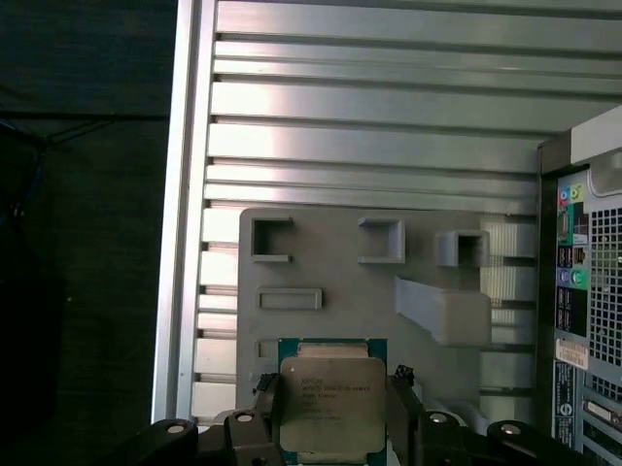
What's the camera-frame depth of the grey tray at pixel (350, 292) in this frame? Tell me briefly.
About 34.4 cm.
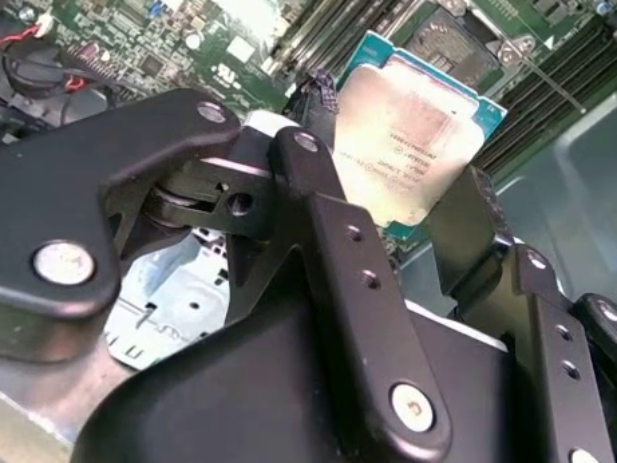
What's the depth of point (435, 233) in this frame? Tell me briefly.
About 15.7 cm.
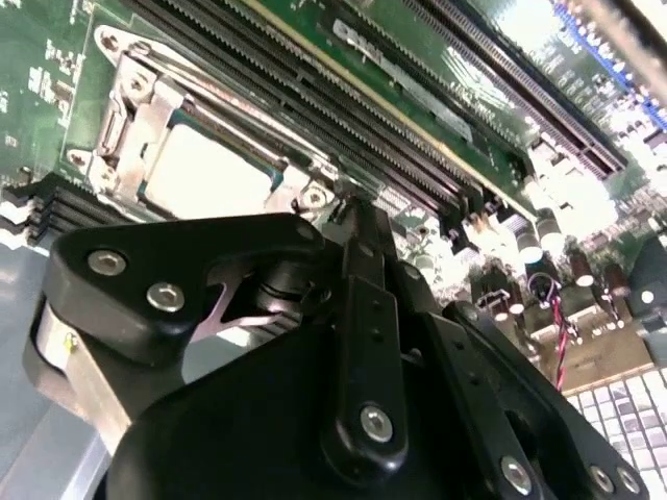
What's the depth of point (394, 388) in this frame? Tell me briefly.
About 7.3 cm.
